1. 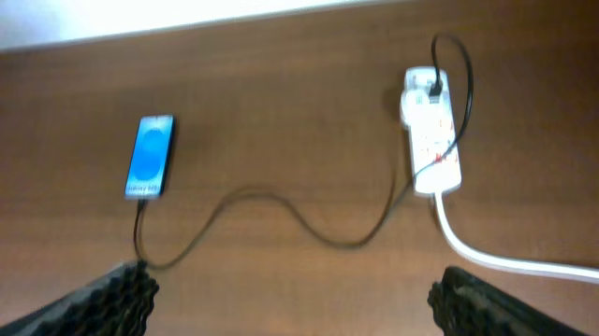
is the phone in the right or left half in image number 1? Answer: Left.
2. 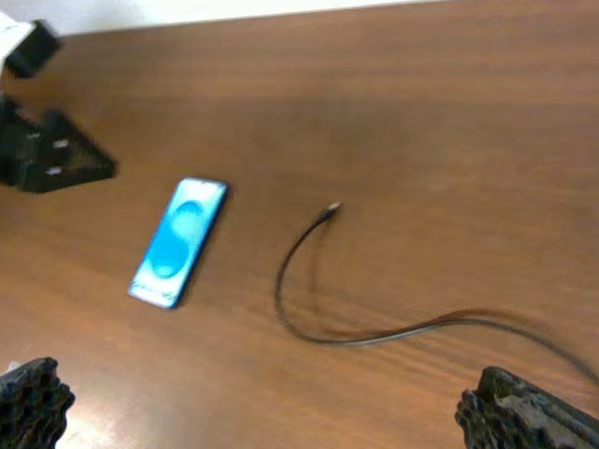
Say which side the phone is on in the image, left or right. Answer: Left.
